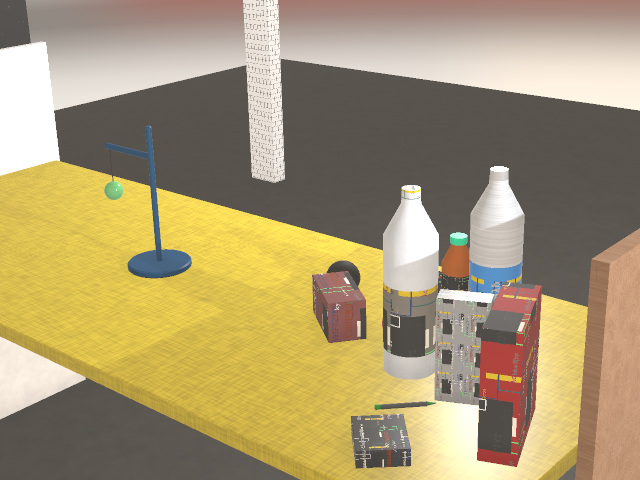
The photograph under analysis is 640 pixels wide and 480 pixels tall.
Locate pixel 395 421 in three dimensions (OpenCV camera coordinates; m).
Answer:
(0.109, 0.263, 1.498)

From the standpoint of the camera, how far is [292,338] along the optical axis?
1823mm

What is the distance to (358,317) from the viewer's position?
1.796 metres

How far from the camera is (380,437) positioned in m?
1.459

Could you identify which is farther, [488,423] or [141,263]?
[141,263]

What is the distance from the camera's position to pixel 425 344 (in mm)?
1656

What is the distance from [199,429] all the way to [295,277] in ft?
1.811

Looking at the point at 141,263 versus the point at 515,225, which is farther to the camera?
the point at 141,263

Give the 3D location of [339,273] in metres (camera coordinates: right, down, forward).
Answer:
(0.036, 0.061, 1.898)

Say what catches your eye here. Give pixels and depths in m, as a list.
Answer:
- box (380, 441): 1.449 m

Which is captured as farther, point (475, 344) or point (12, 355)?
point (12, 355)

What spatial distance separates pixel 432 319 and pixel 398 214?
0.594 feet

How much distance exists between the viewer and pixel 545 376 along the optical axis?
1671 millimetres

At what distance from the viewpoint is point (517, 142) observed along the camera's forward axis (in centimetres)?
555.2

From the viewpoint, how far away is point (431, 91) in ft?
22.126

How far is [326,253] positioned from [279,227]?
198 mm

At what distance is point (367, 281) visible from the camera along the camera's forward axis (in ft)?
6.735
